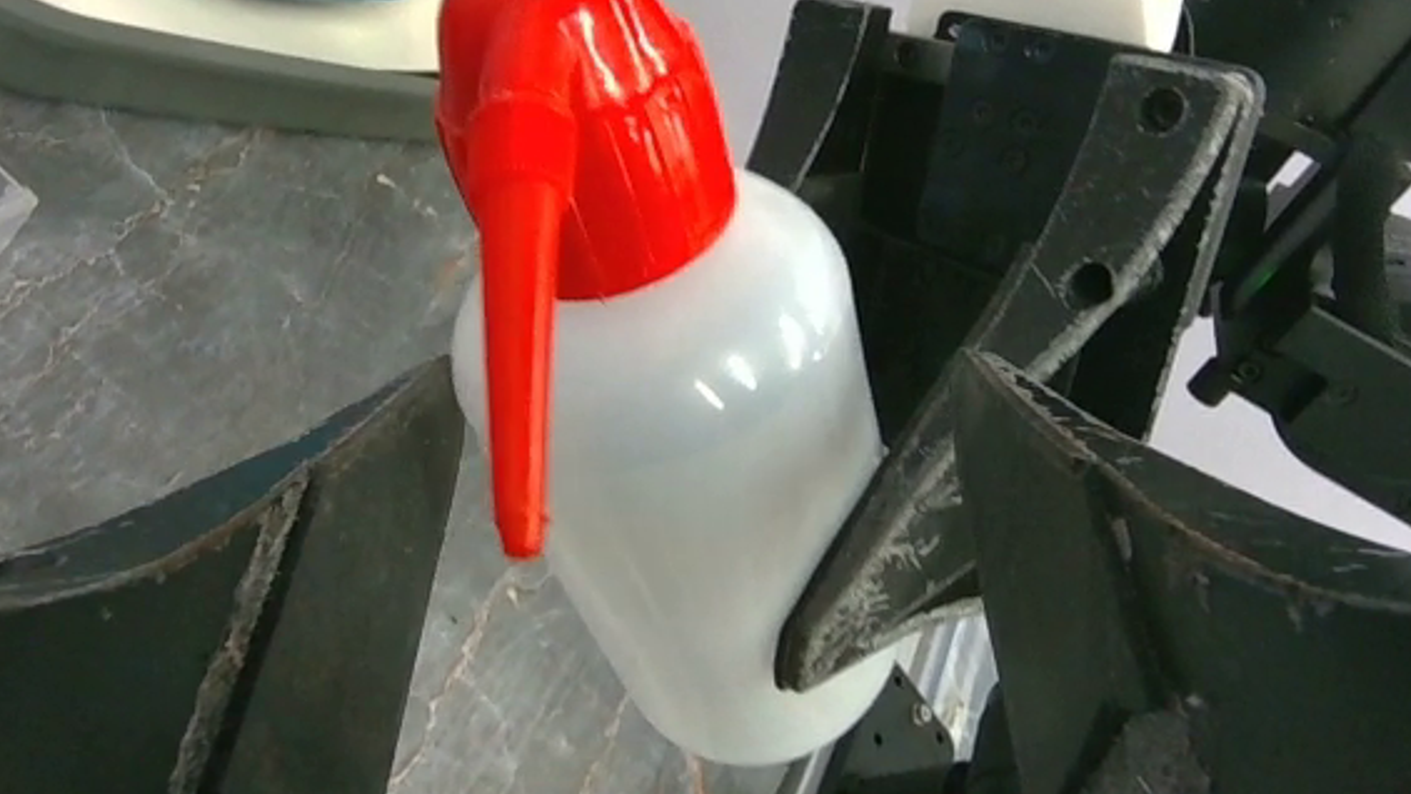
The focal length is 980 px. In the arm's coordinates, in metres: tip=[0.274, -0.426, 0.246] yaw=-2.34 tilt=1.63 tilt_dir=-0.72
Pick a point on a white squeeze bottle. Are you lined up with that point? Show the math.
White squeeze bottle: at (658, 333)
Going straight down, the gripper lands at: (707, 383)
Offset right in the picture ~ -0.022 m
Offset up in the picture ~ -0.012 m, after correcting for the viewing angle (in raw pixels, the point is above the landing spot)
Picture right, in the arm's axes = (cos(yaw), sin(yaw)) = (cos(-2.34), sin(-2.34)) = (-0.696, -0.718)
Picture up, in the arm's axes = (-sin(yaw), cos(yaw)) = (0.718, -0.696)
Move = offset right * picture right + offset up * picture up = -0.022 * (-0.696, -0.718) + (-0.012) * (0.718, -0.696) = (0.007, 0.024) m
Target = tip + move = (0.274, -0.426) + (0.007, 0.024) = (0.281, -0.402) m
Distance to move = sqrt(0.007**2 + 0.024**2) = 0.025 m
Lined up (within 0.02 m)? 0.025 >= 0.02, so no
